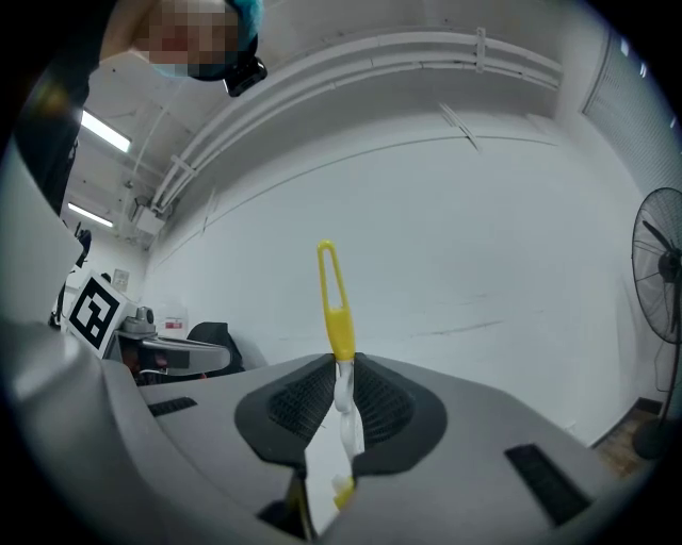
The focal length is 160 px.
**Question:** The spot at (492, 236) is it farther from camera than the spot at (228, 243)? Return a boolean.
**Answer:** false

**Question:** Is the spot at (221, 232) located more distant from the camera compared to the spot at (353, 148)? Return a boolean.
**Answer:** true

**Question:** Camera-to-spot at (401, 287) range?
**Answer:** It's 679 mm away.

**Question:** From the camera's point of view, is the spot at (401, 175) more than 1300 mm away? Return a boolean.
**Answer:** false

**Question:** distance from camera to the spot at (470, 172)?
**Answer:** 689 mm or so.

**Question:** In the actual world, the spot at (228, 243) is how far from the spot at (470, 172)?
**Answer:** About 1817 mm, straight-line.

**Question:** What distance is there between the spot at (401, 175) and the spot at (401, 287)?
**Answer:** Around 658 mm.

